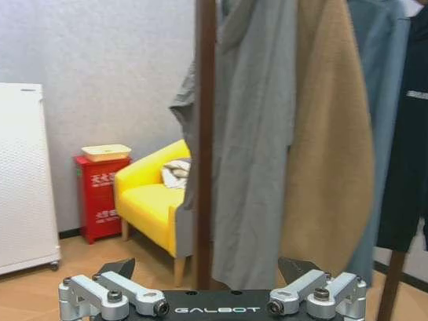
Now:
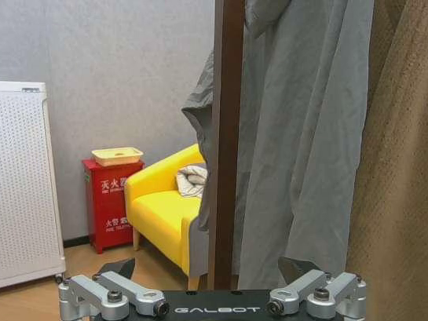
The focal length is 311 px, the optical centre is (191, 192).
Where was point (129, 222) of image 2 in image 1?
[119, 214]
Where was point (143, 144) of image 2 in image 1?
[130, 141]
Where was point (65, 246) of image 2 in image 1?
[60, 238]
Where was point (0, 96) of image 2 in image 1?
[0, 97]
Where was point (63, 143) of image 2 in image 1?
[55, 140]
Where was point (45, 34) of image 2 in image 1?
[37, 39]
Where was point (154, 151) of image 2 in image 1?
[140, 147]
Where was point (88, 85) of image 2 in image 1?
[78, 87]
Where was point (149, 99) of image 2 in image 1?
[135, 99]
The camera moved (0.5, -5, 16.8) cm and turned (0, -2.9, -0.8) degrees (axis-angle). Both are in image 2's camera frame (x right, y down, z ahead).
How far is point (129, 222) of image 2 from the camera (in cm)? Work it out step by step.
Match in image 1: (119, 214)
Lens distortion: small
Without the rotation = (119, 214) rotated by (0, 2.9, 0.8) degrees = (135, 213)
Parallax in y = 213 - 222 = -9 px, too small to triangulate
Depth: about 200.5 cm
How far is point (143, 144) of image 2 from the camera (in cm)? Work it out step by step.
Match in image 1: (130, 141)
Lens distortion: small
Without the rotation = (130, 141) rotated by (0, 2.9, 0.8) degrees = (147, 141)
Parallax in x = 147 - 143 = 4 px, too small to triangulate
Depth: about 220.3 cm
